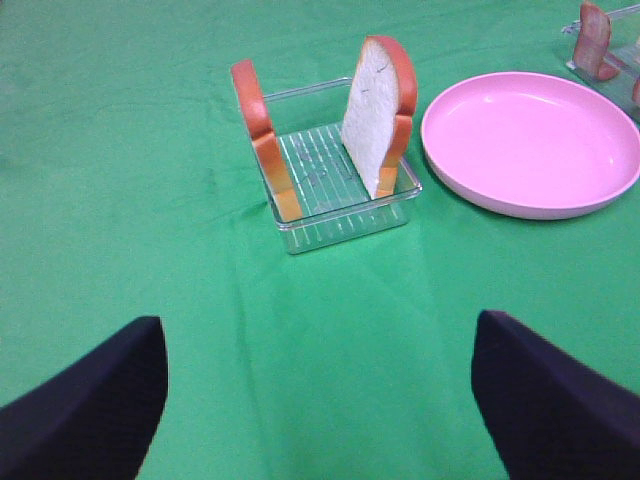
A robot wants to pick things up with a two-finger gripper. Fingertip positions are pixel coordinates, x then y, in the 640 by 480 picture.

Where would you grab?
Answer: [[218, 124], [289, 113]]

